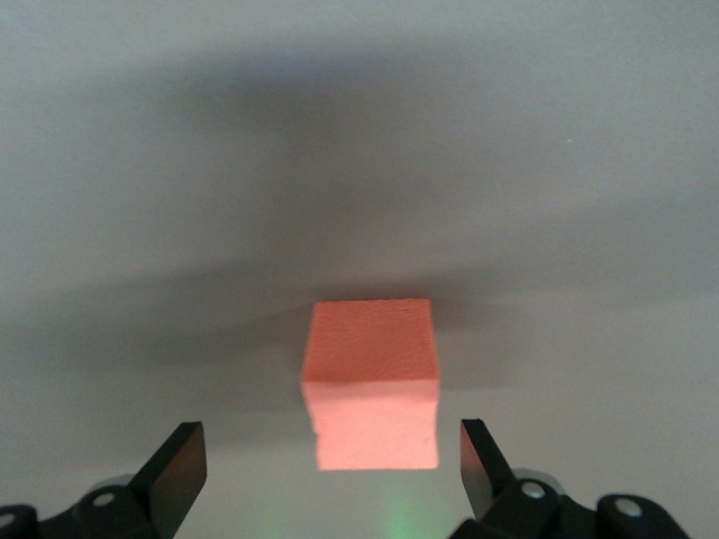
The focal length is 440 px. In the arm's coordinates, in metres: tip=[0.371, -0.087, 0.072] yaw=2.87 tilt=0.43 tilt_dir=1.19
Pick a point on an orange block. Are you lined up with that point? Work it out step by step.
Orange block: pixel (371, 375)
Where the gripper would land: (349, 291)
Error right in the image ≈ 0.013 m
Error up in the image ≈ -0.005 m
Image right, in the arm's axes = (cos(yaw), sin(yaw)) = (cos(2.87), sin(2.87)) = (-0.963, 0.268)
Image up, in the arm's axes = (-sin(yaw), cos(yaw)) = (-0.268, -0.963)
Move = error right × image right + error up × image up = 0.013 × (-0.963, 0.268) + (-0.005) × (-0.268, -0.963) = (-0.011, 0.008) m
Goal = tip + move = (0.371, -0.087) + (-0.011, 0.008) = (0.360, -0.079) m
Distance to move = √((-0.011)² + 0.008²) = 0.014 m
Lined up (within 0.02 m)? 0.014 < 0.02, so yes
